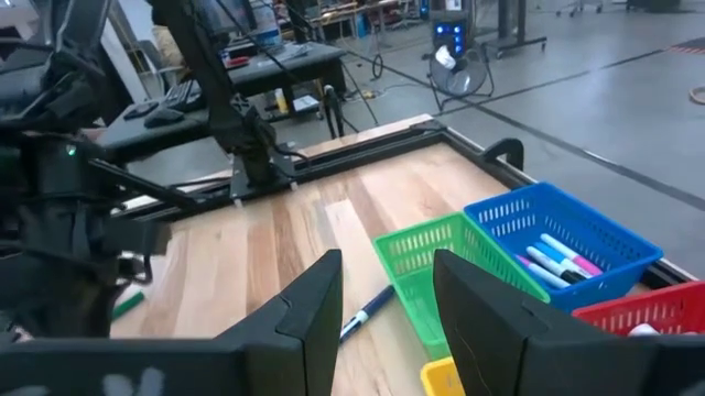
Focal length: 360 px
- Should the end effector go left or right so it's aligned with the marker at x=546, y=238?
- right
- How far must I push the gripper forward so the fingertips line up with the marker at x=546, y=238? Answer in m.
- 0.28 metres
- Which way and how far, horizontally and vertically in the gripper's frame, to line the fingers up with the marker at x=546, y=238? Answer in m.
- right: 0.22 metres, down: 0.13 metres
